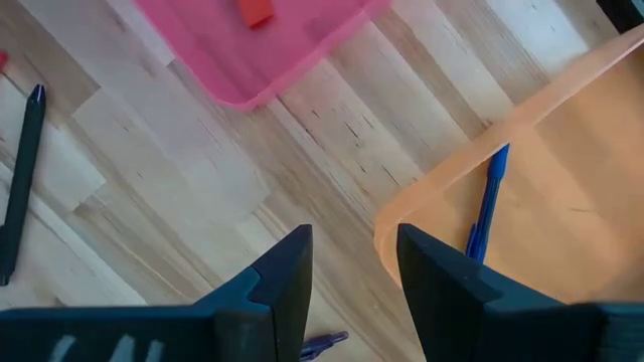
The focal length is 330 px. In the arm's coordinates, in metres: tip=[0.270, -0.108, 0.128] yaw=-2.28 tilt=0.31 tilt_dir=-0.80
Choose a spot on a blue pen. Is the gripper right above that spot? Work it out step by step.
Blue pen: at (487, 201)
Spot straight below the gripper: (338, 195)
Offset right in the image ≈ 0.116 m
Offset up in the image ≈ -0.005 m
Image right, in the arm's axes = (cos(yaw), sin(yaw)) = (cos(-2.28), sin(-2.28)) = (-0.651, -0.759)
Image up, in the arm's axes = (-sin(yaw), cos(yaw)) = (0.759, -0.651)
Move = offset right × image right + offset up × image up = 0.116 × (-0.651, -0.759) + (-0.005) × (0.759, -0.651) = (-0.079, -0.085) m
New position = tip + move = (0.270, -0.108) + (-0.079, -0.085) = (0.191, -0.193) m
Length of the move = √((-0.079)² + (-0.085)²) = 0.116 m
Lined up (within 0.02 m)? 0.116 ≥ 0.02, so no
